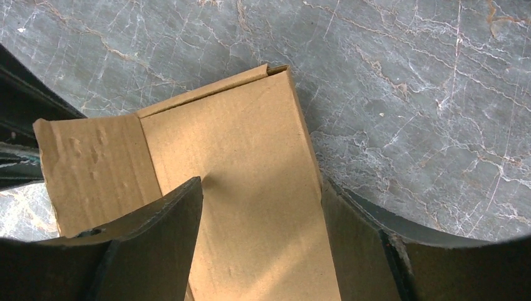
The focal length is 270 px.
Depth estimate for the cardboard at column 223, row 134, please.
Answer:
15.1 centimeters
distance left right from fingers to the cardboard at column 223, row 134?
Answer:
2.1 centimeters to the left
